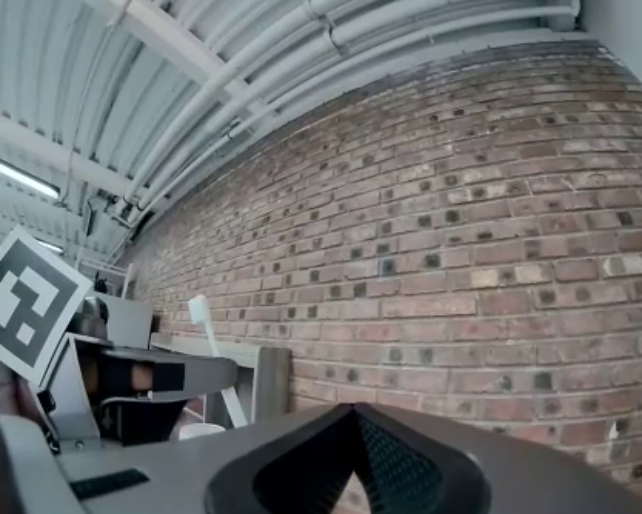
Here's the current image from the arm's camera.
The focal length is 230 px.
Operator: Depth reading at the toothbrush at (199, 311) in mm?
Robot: 193 millimetres.
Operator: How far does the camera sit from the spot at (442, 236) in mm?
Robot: 552 millimetres.
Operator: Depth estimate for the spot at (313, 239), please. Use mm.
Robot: 814 millimetres.
